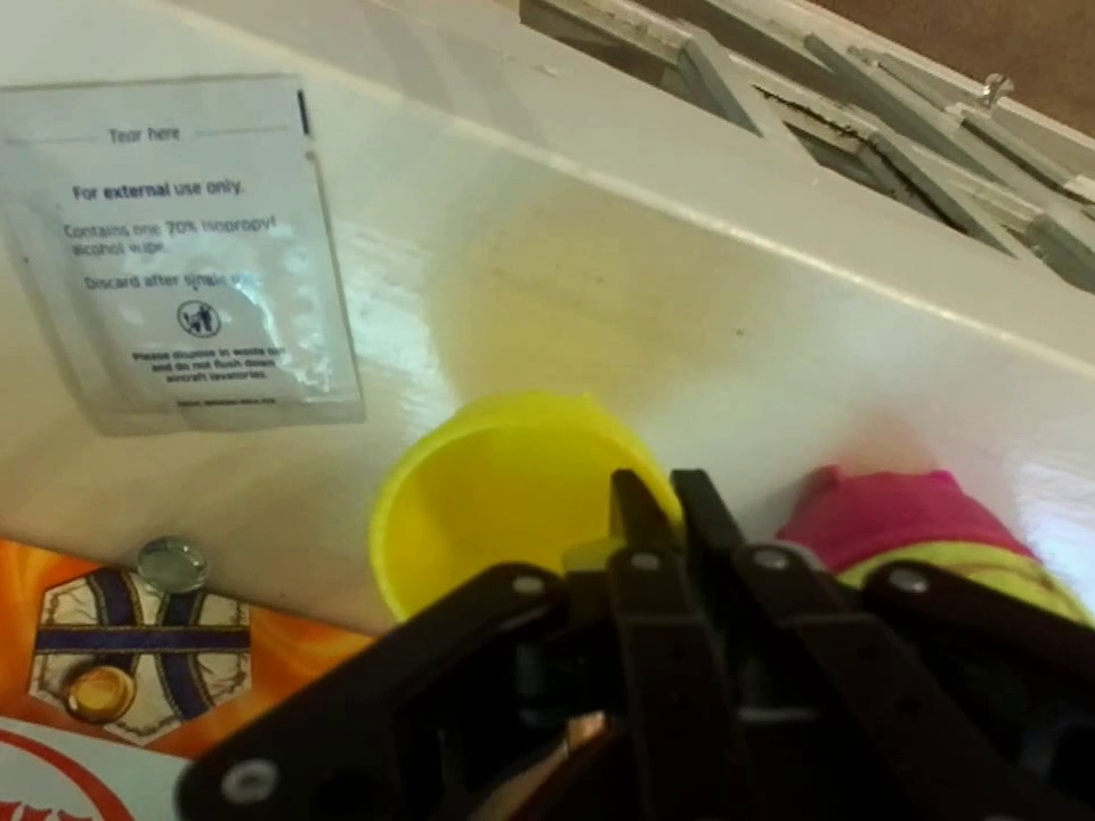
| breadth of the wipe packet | 7 centimetres. |
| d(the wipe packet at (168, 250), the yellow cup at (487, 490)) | 8 centimetres. |
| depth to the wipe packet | 17 centimetres. |
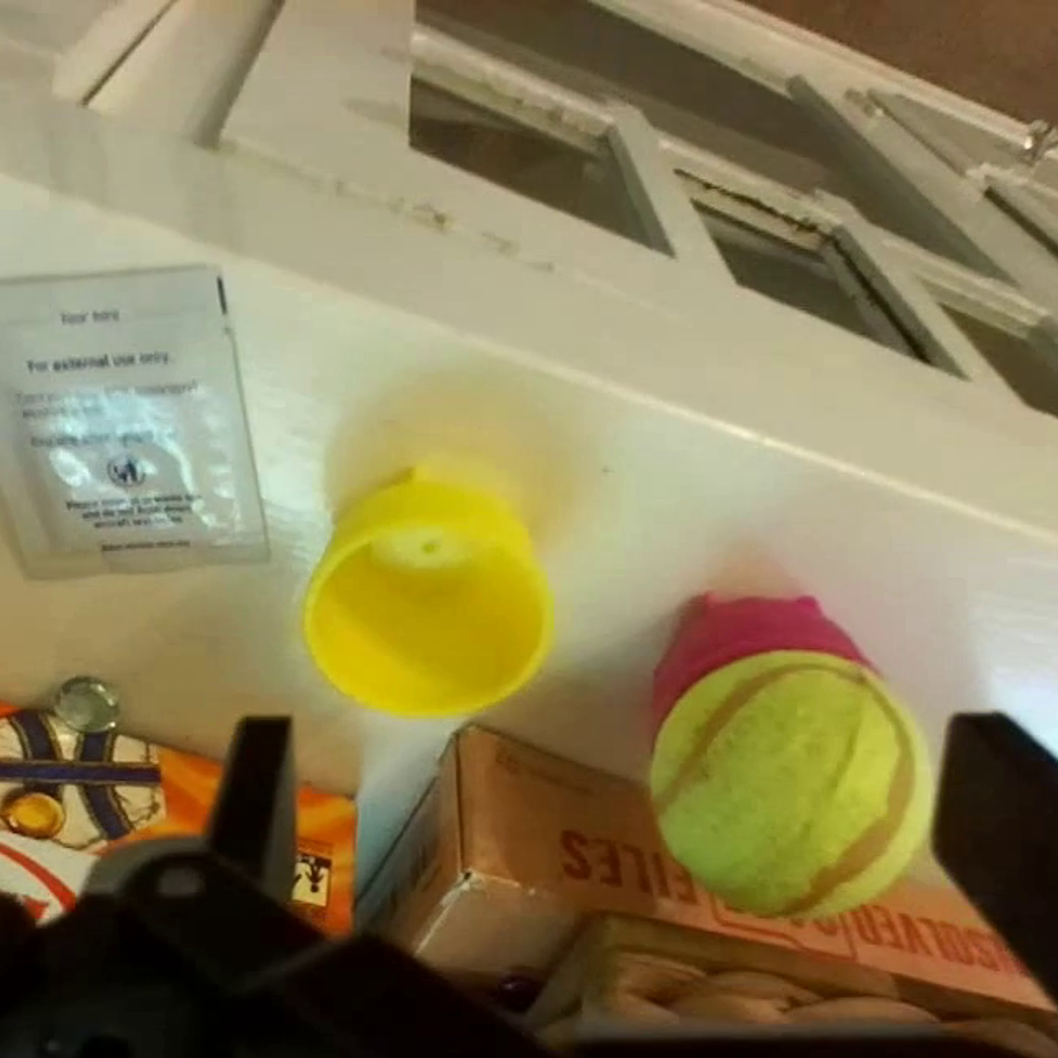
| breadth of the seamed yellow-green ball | 6 centimetres. |
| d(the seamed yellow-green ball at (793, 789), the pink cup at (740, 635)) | 4 centimetres. |
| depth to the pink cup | 29 centimetres. |
